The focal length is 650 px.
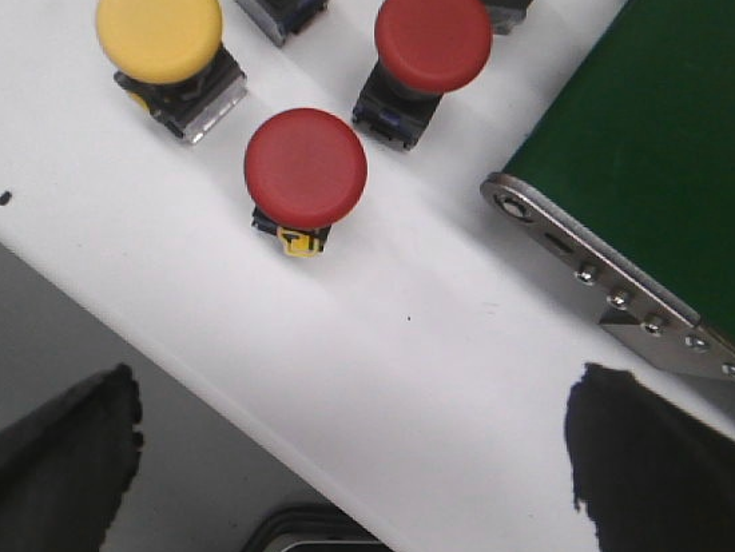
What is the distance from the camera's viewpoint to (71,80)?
0.27m

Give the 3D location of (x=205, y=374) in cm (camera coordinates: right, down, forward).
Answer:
(-6.6, 4.0, 26.5)

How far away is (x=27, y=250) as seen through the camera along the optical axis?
26.0 centimetres

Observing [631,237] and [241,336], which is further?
[241,336]

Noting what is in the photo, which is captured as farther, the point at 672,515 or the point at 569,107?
the point at 569,107

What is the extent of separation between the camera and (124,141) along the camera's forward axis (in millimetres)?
267

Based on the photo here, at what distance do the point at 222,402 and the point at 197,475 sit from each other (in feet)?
2.72

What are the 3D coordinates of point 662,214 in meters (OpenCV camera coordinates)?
(0.097, -0.020, 0.217)

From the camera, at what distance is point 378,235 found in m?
0.28

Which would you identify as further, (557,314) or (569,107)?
(557,314)

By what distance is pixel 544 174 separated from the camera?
213 mm

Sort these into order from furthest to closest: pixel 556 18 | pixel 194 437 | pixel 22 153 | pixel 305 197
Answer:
1. pixel 194 437
2. pixel 556 18
3. pixel 22 153
4. pixel 305 197

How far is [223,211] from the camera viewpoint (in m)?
0.27

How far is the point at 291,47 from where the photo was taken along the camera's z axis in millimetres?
279

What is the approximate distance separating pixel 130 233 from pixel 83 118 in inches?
2.00

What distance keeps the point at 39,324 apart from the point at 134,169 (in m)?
0.87

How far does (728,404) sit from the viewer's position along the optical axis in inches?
11.43

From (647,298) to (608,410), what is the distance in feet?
0.44

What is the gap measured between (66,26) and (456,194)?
6.95 inches

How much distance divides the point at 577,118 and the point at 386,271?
0.10 m

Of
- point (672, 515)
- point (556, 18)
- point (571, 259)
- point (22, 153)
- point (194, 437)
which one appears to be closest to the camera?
point (672, 515)

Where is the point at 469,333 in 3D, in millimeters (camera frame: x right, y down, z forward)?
(43, 24, 279)

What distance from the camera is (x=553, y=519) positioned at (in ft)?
0.91
